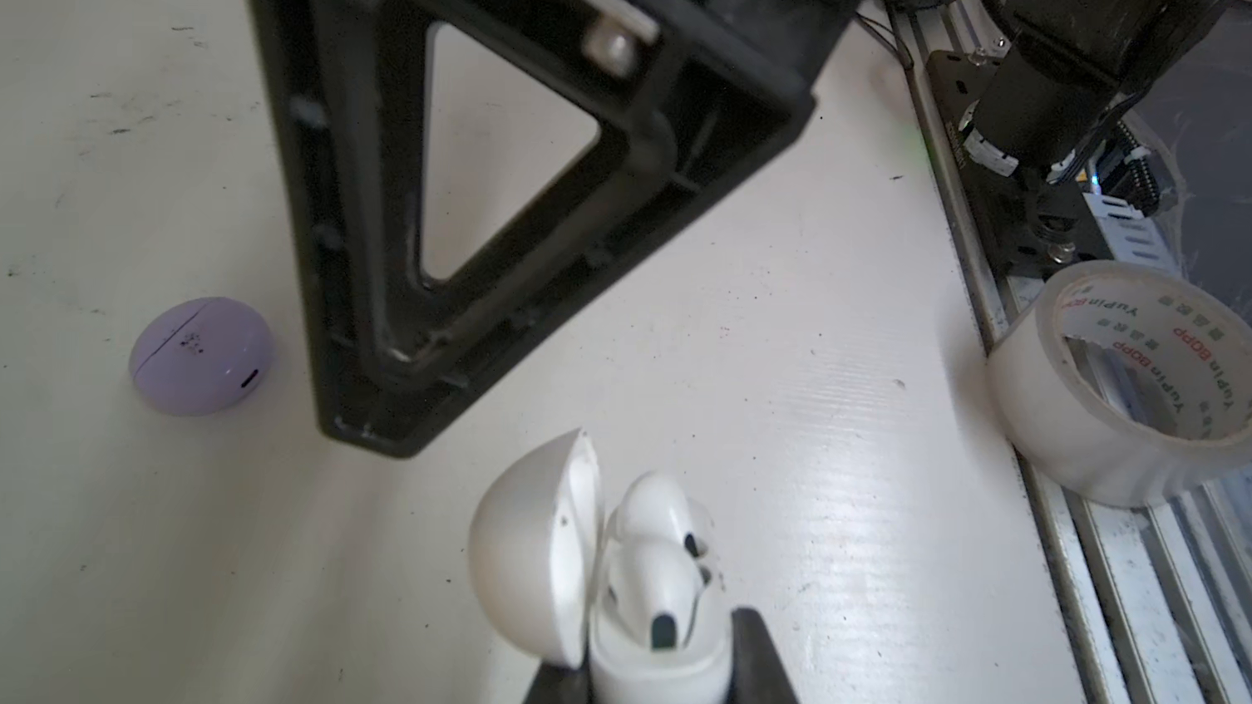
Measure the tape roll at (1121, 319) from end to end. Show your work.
Real span ≈ 10.4 cm
Edges: (1064, 485), (1214, 298)
Apparent span = sqrt((1214 - 1064)^2 + (485 - 298)^2) = 240 px
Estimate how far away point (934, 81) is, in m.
0.406
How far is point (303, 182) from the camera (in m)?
0.066
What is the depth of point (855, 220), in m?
0.331
